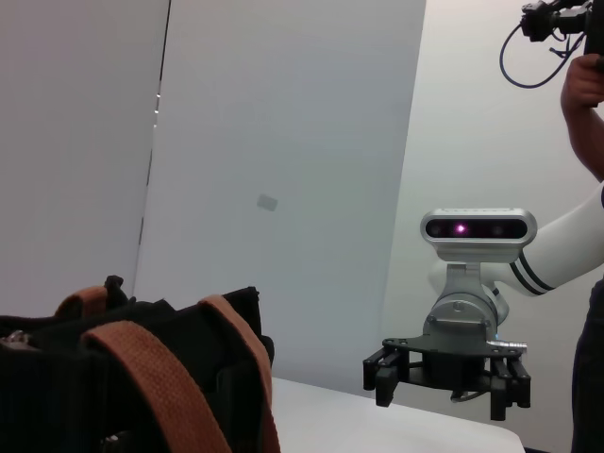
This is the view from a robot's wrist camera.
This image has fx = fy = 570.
Find the distance between point (219,276) and the camera. (in cm) Leave out the unit.
91.1
Which of point (25,178) and point (332,232) is at the front, depth-wise?
point (25,178)
Is point (493,48) at less than 90cm from the camera?
no
Find the distance between point (360,30) and the camera. (in cm) Leave out the unit.
86.9
What is the depth value of point (150,37)? (in cm) Leave out the unit.
85.9
In this picture, how far from the camera is point (311,141)? (in cm) Leave out the unit.
88.2
